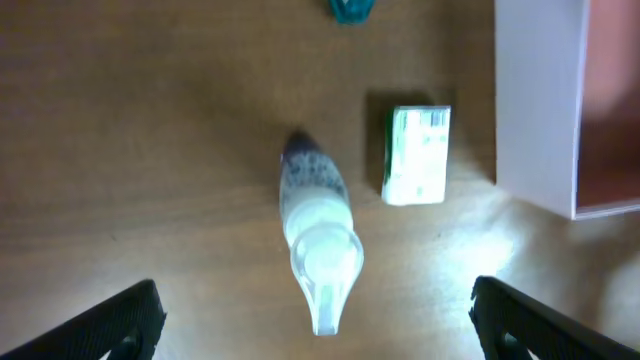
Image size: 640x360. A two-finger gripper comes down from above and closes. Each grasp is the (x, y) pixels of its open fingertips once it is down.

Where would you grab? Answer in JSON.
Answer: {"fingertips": [[273, 265], [373, 252]]}

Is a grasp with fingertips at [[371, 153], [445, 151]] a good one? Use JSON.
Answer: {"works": true}

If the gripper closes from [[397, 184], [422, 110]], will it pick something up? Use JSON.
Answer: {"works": false, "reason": "too_narrow"}

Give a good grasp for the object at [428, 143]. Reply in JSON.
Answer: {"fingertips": [[365, 147], [452, 148]]}

